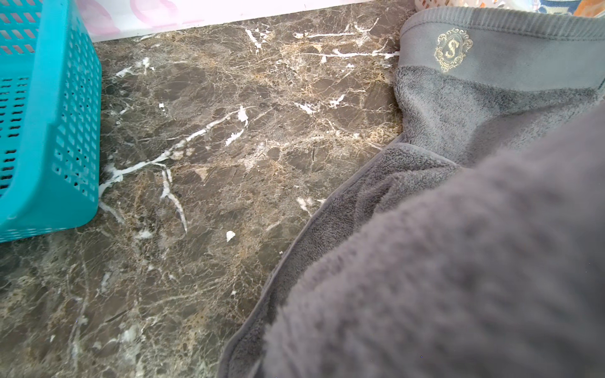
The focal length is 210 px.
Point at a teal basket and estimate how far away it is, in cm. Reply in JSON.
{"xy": [49, 114], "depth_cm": 12.8}
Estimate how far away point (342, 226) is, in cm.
23.9
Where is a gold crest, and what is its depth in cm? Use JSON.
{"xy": [453, 49], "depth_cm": 29.1}
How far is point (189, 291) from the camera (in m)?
0.199
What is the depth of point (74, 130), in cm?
17.6
